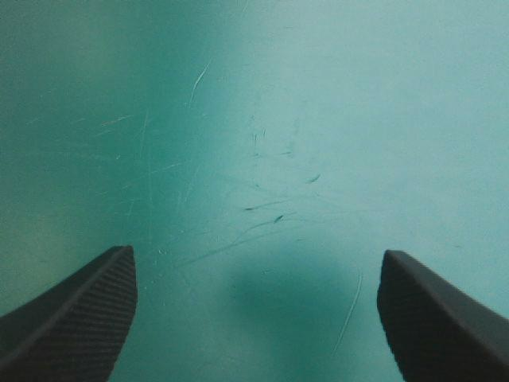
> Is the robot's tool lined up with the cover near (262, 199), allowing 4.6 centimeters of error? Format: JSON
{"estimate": true}
